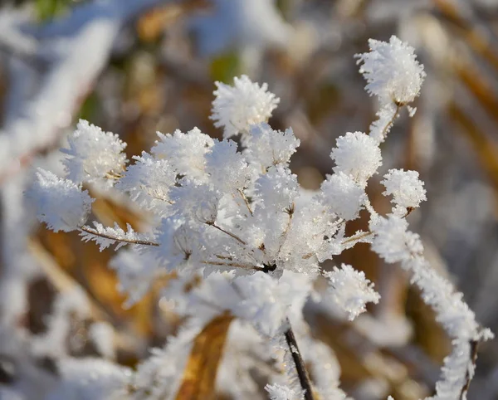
1. What's the range from the camera to the frozen plant stem at (117,238)?
1) 0.137 metres 2) 0.372 metres 3) 0.225 metres 4) 0.615 metres
3
